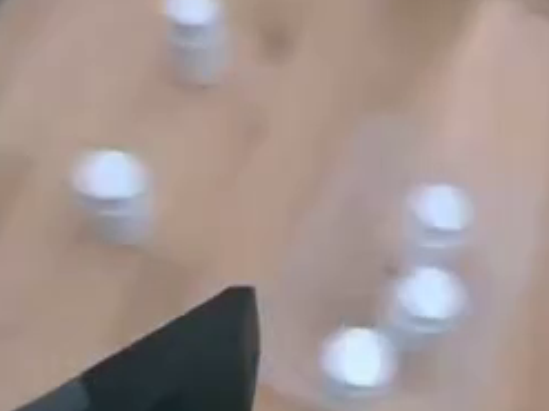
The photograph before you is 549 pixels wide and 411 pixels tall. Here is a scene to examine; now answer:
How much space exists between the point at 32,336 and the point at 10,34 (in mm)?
252

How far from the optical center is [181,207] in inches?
21.27

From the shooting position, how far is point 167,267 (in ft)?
1.698

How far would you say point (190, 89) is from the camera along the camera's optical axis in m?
0.591

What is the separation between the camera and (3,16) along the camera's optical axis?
609mm

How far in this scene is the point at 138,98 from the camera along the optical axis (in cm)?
58.2

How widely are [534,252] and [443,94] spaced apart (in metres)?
0.160

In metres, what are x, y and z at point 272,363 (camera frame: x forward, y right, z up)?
(0.491, 0.000, -0.107)

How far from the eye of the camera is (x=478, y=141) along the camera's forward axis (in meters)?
0.592

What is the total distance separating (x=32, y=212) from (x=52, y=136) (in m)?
0.063

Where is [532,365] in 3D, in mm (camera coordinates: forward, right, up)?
(503, 189, -117)

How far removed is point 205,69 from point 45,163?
0.140 metres

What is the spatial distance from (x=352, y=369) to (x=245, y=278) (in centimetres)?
12.6

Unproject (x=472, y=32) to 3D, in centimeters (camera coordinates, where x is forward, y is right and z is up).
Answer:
(65.0, 18.5, 16.1)

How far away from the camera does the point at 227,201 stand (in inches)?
21.50

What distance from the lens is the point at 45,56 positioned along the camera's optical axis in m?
0.594

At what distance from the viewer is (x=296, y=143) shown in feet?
1.889

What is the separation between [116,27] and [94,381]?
22.47 inches
